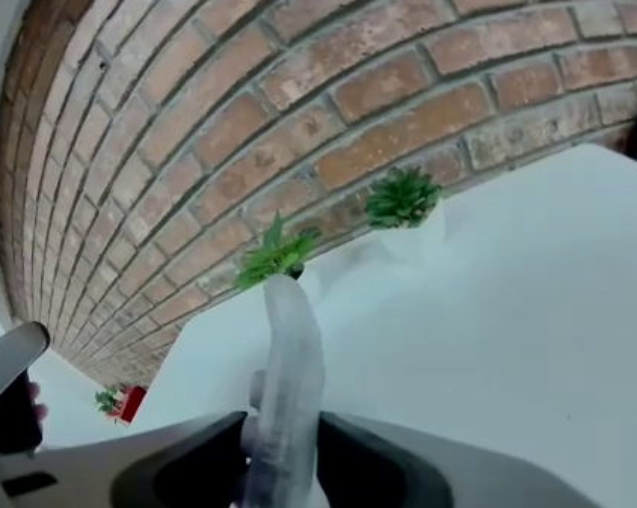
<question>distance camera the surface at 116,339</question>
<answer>Approx. 23 in.</answer>
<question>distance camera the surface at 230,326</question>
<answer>Approx. 13 in.</answer>
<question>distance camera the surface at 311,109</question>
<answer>Approx. 10 in.</answer>
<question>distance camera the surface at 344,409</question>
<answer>Approx. 6 in.</answer>
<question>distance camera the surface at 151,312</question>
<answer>Approx. 19 in.</answer>
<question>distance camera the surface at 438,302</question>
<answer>Approx. 7 in.</answer>
